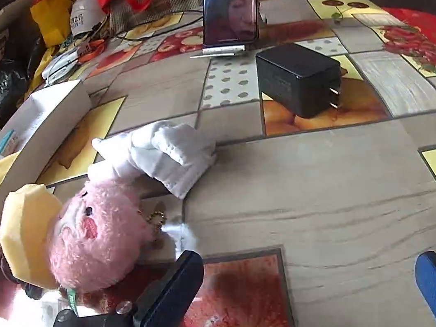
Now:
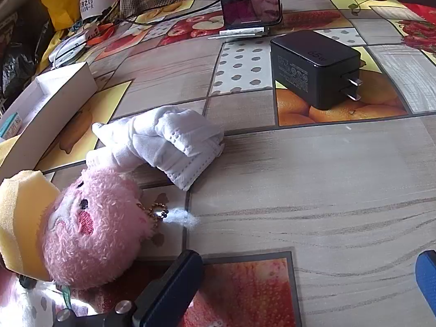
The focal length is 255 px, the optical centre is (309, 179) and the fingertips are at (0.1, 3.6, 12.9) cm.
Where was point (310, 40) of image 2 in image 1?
[292, 53]
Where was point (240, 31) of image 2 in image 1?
[221, 49]
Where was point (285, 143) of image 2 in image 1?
[273, 150]
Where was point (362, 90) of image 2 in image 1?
[344, 97]
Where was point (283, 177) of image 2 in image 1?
[271, 182]
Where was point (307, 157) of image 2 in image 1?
[294, 163]
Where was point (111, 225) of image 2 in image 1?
[114, 229]
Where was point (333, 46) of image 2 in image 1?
[314, 57]
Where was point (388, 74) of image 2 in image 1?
[369, 80]
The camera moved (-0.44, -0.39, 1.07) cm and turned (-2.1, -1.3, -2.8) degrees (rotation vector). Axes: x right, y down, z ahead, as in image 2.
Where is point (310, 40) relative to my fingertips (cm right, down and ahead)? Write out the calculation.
Match in image 1: (292, 53)
Lens distortion: too large to triangulate
Depth ≈ 17.1 cm
Right of the camera ≈ 0.1 cm
Down from the camera ≈ -10.4 cm
From the fingertips = (right, down, depth) − fingertips = (0.1, -10.4, 17.1) − (0.1, 3.6, 12.9) = (0.0, -14.0, 4.2) cm
Between the fingers? no
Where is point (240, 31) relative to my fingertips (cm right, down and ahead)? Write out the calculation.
Match in image 1: (221, 49)
Lens distortion: too large to triangulate
Depth ≈ 25.0 cm
Right of the camera ≈ -7.9 cm
Down from the camera ≈ -17.0 cm
From the fingertips = (right, down, depth) − fingertips = (-7.9, -17.0, 25.0) − (0.1, 3.6, 12.9) = (-8.0, -20.6, 12.1) cm
Between the fingers? no
